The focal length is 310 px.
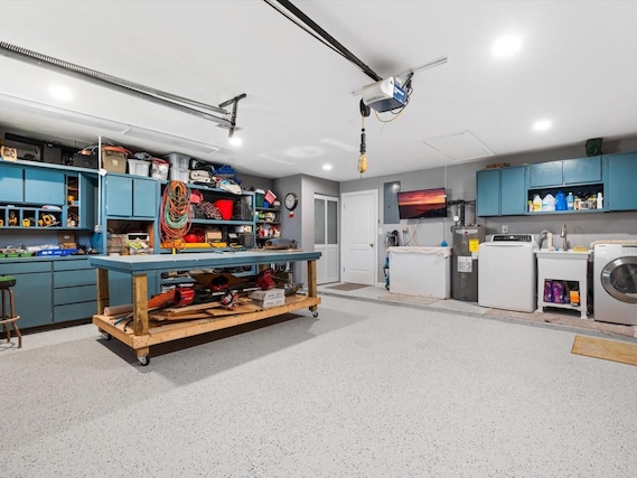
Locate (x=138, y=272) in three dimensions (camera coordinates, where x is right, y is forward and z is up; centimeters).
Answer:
(-149, 251, -28)

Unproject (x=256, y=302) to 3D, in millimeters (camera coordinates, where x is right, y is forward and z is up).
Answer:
(-742, 3677, -762)

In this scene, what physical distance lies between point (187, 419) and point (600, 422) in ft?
8.03

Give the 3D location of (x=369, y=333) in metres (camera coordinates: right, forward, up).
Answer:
(0.59, 3.64, -1.10)

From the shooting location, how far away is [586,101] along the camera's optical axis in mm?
3331

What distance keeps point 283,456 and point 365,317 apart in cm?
294

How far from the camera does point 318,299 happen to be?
4245mm

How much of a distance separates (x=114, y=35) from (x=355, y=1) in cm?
172

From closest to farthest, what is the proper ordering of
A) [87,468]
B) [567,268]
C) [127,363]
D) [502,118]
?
[87,468]
[127,363]
[502,118]
[567,268]

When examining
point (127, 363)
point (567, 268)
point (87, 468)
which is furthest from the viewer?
point (567, 268)

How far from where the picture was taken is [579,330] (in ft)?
12.4

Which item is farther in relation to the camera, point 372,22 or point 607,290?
point 607,290

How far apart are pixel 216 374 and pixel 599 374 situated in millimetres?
3070

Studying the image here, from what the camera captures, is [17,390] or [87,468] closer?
[87,468]

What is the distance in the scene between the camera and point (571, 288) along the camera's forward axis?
4.67 metres

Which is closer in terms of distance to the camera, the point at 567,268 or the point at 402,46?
the point at 402,46

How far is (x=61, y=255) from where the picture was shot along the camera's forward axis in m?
3.83

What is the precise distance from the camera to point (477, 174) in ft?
18.1

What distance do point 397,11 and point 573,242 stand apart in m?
4.83

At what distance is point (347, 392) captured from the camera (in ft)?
7.24

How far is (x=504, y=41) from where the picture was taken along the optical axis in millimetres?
2324

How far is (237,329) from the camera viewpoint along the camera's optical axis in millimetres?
3697

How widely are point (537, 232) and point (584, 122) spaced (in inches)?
75.2
